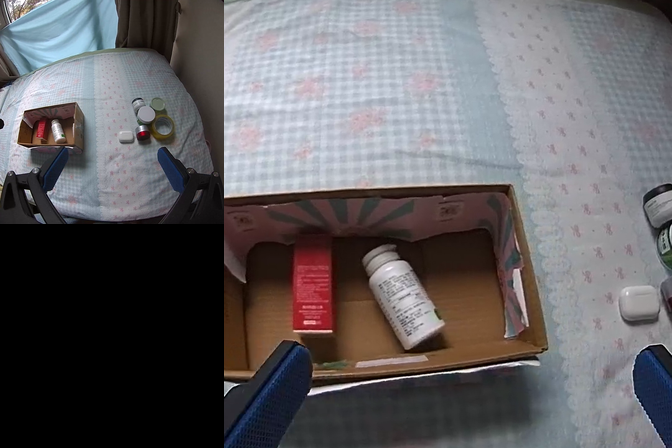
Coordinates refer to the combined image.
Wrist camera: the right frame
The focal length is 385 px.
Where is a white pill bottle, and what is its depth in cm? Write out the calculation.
Pixel: (403, 301)
Edges: (380, 307), (420, 283)
Apparent span = sqrt((420 - 380)**2 + (307 - 283)**2) = 47 px
True span ~ 4.8 cm
Depth = focal length * true span / apparent span = 385 * 4.8 / 47 = 39.3 cm
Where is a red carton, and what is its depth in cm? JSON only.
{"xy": [313, 286], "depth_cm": 36.4}
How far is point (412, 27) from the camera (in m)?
0.573
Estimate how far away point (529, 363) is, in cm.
32.3
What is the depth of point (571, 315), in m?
0.442
